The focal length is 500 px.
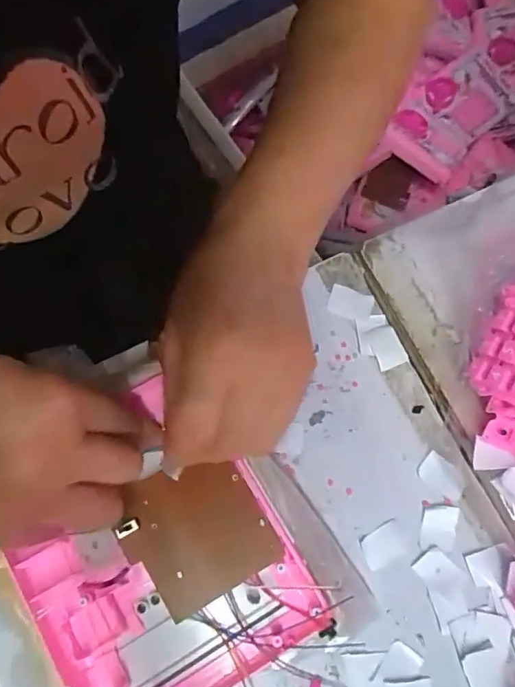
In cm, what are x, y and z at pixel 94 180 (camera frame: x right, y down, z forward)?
(-8.3, -8.1, 26.7)

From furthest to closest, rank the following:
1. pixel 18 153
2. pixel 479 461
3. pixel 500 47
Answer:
pixel 500 47 → pixel 479 461 → pixel 18 153

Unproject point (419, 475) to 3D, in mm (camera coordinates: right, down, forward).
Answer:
(104, 85, 315)

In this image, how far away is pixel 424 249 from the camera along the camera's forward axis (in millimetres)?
347

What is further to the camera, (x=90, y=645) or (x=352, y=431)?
(x=352, y=431)

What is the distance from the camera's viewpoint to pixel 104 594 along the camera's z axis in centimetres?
25.6

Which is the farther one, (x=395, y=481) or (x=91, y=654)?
(x=395, y=481)

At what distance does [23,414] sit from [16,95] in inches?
4.97

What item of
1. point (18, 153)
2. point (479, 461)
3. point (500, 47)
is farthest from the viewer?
point (500, 47)

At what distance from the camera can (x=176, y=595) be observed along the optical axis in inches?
9.90

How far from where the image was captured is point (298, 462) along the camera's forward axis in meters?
0.317

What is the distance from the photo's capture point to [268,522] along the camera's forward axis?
268 mm

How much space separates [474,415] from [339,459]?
8.8 centimetres

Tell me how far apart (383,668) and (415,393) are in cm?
16.9

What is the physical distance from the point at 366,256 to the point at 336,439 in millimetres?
124

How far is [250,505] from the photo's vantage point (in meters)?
0.272

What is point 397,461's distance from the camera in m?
0.319

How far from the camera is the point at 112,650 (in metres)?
0.249

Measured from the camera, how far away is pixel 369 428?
1.067ft

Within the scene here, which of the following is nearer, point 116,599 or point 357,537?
point 116,599

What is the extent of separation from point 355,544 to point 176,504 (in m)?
0.115

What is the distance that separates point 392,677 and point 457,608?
5.6 centimetres

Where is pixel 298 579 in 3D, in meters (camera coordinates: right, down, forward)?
(0.022, 0.127, 0.259)
